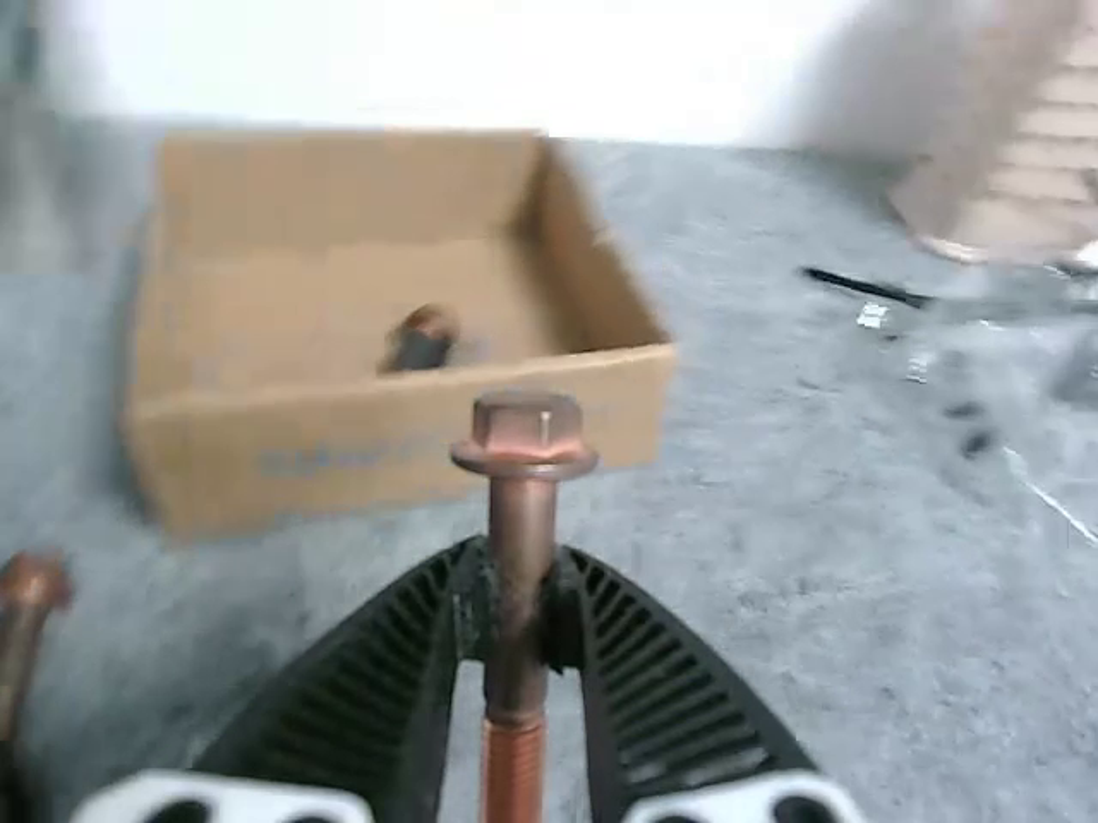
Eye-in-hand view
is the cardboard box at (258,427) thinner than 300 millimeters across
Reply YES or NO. YES
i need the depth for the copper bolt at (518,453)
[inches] around 4.4 inches
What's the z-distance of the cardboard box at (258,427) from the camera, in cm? around 20.3 centimeters
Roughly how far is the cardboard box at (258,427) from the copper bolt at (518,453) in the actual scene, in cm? around 11.8 centimeters
